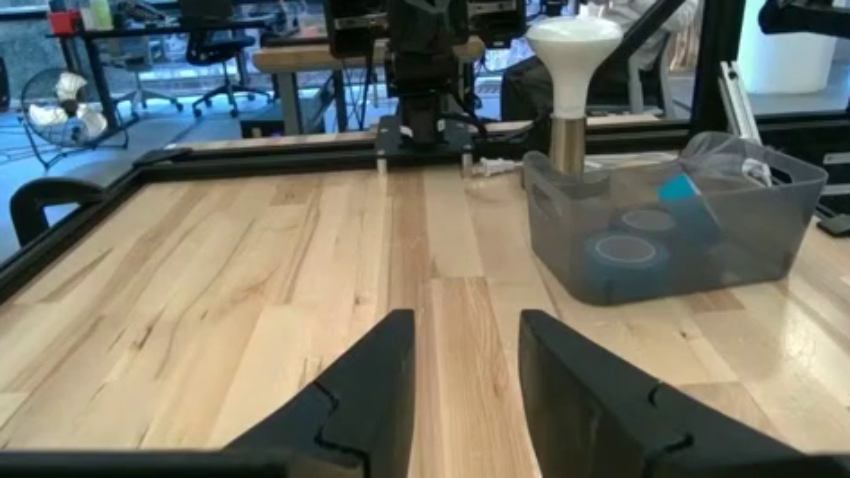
Side to side, the width of the blue tape roll at (626, 256) is about 6.2 cm.
